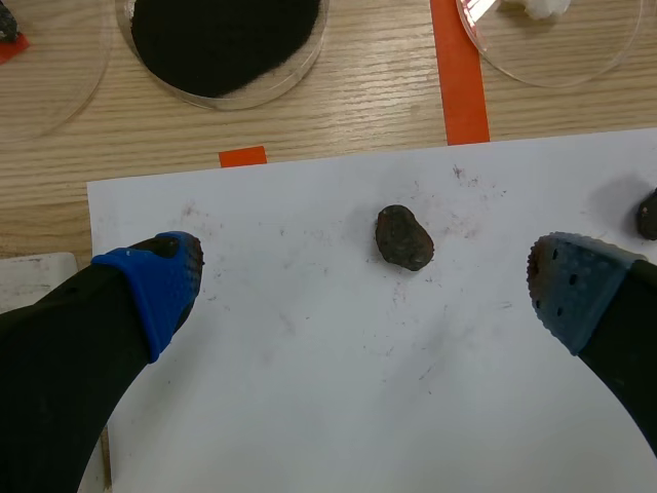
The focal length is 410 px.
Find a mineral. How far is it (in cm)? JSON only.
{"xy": [403, 237], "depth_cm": 15.5}
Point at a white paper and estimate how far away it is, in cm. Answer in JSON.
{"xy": [308, 391], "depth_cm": 17.5}
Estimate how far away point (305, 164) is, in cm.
18.0
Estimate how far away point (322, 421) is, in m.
0.17
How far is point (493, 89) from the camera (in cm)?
18.6
